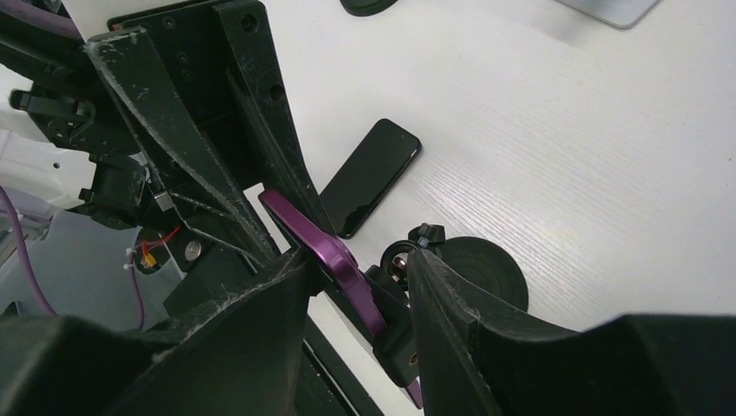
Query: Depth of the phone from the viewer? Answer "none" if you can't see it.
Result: 0.442 meters
